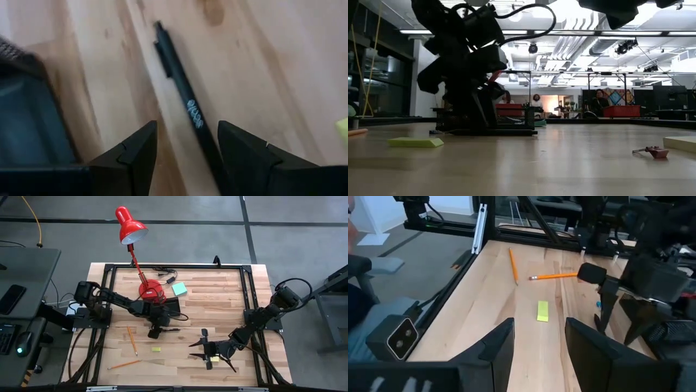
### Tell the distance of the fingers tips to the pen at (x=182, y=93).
2.8 centimeters

